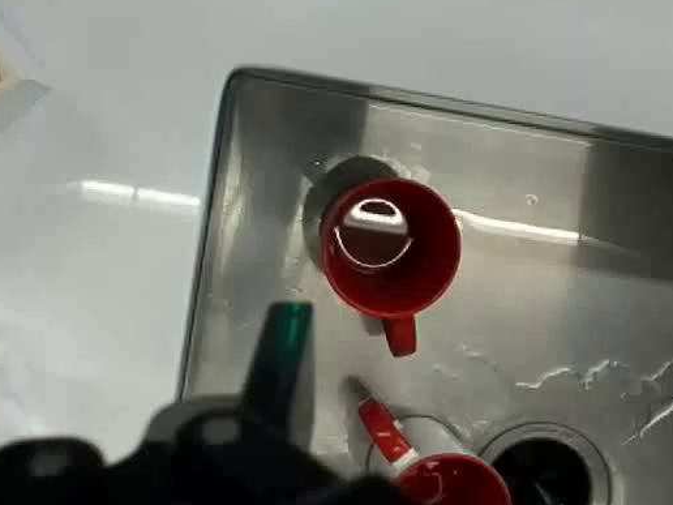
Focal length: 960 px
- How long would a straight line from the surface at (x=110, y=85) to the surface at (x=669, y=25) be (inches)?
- I'd say 12.4 inches.
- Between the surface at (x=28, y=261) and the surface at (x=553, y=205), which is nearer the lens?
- I'd say the surface at (x=28, y=261).
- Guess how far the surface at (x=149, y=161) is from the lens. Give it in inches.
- I'd estimate 20.7 inches.
